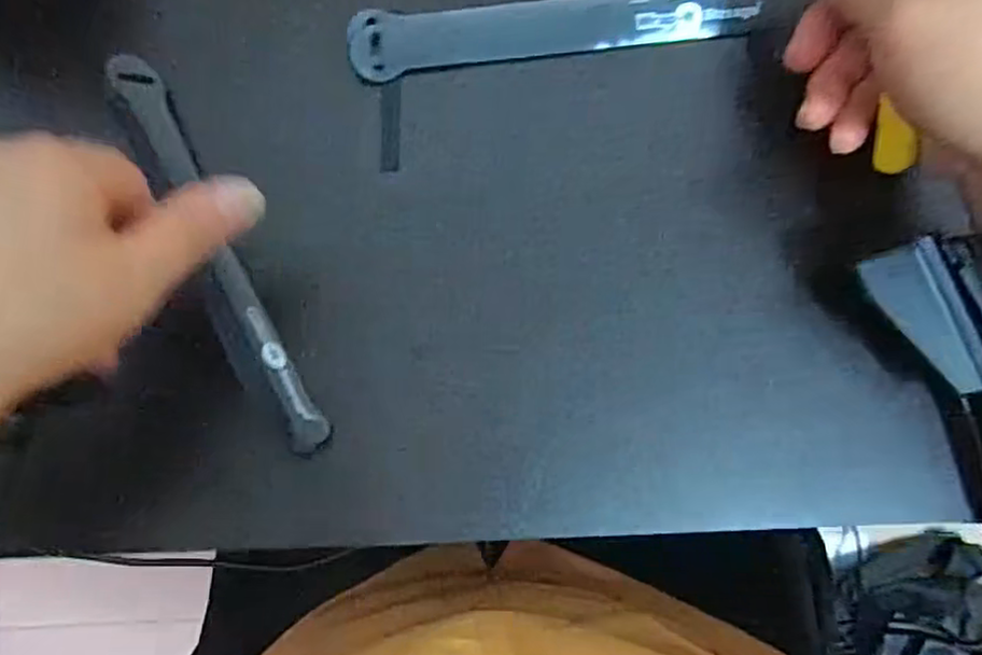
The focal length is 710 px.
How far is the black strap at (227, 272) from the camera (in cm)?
32.5
